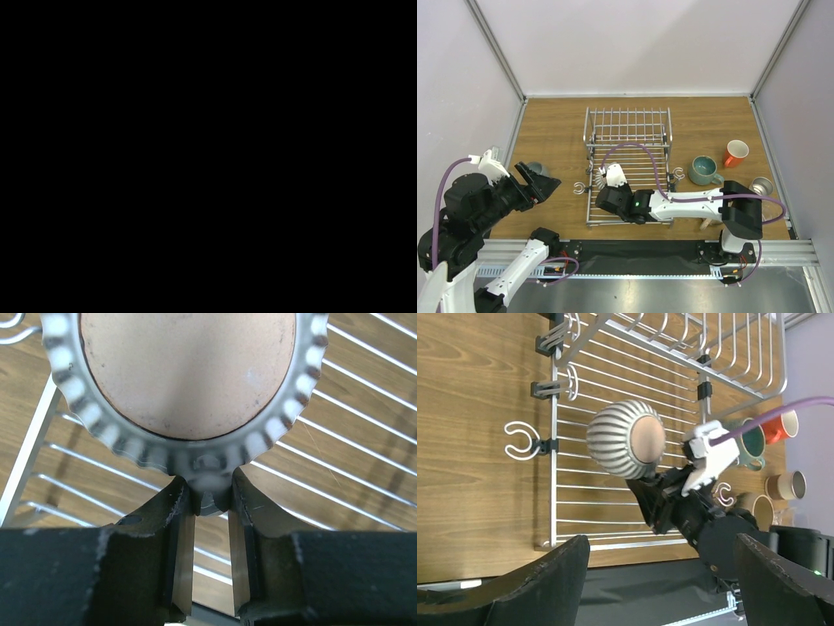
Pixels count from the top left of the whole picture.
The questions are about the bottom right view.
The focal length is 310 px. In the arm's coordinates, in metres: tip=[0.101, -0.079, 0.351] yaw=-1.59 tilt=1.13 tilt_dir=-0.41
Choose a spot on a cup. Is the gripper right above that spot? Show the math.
Cup: at (624, 438)
Spot straight below the gripper: (503, 536)
Offset right in the picture ≈ 0.095 m
Offset up in the picture ≈ 0.116 m
Picture right, in the arm's axes = (cos(yaw), sin(yaw)) = (cos(-1.59), sin(-1.59)) = (-0.019, -1.000)
Picture up, in the arm's axes = (-sin(yaw), cos(yaw)) = (1.000, -0.019)
Move = offset right × picture right + offset up × picture up = 0.095 × (-0.019, -1.000) + 0.116 × (1.000, -0.019) = (0.114, -0.097) m
Target = tip + move = (0.101, -0.079) + (0.114, -0.097) = (0.215, -0.176) m
Distance to move = √(0.114² + (-0.097)²) = 0.150 m
Lined up (within 0.02 m)? 0.150 ≥ 0.02, so no
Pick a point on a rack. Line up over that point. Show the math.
Rack: at (591, 508)
Spot straight below the gripper: (503, 536)
Offset right in the picture ≈ 0.131 m
Offset up in the picture ≈ 0.046 m
Picture right, in the arm's axes = (cos(yaw), sin(yaw)) = (cos(-1.59), sin(-1.59)) = (-0.019, -1.000)
Picture up, in the arm's axes = (-sin(yaw), cos(yaw)) = (1.000, -0.019)
Move = offset right × picture right + offset up × picture up = 0.131 × (-0.019, -1.000) + 0.046 × (1.000, -0.019) = (0.044, -0.132) m
Target = tip + move = (0.101, -0.079) + (0.044, -0.132) = (0.145, -0.211) m
Distance to move = √(0.044² + (-0.132)²) = 0.139 m
Already lined up (within 0.02 m)? 0.139 ≥ 0.02, so no
